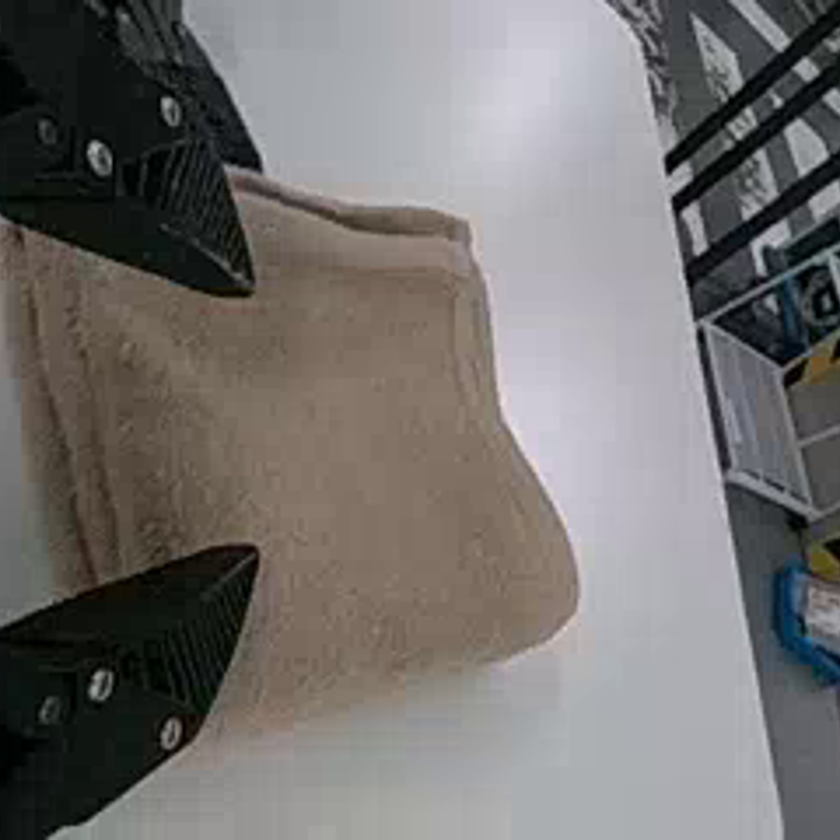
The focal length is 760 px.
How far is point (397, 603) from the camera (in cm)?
25.7
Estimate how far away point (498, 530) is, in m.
0.295
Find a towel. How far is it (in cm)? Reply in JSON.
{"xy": [274, 421], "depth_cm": 25.7}
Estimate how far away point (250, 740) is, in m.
0.248
